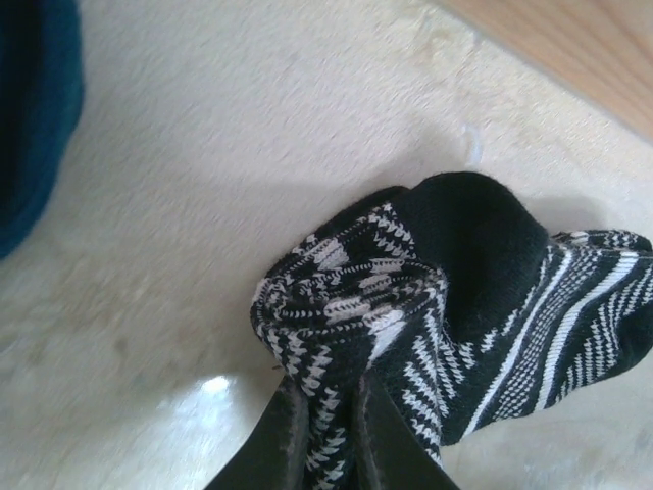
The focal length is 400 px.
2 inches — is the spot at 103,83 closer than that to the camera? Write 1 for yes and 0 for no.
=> 0
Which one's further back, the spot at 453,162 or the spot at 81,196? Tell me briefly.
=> The spot at 453,162 is deeper.
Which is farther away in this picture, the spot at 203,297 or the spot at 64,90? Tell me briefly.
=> The spot at 203,297.
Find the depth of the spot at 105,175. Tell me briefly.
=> Its depth is about 3.1 inches.
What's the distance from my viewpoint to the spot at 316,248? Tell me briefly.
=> 4.0 inches or so.
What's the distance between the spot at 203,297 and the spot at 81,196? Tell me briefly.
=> I'd say 1.3 inches.
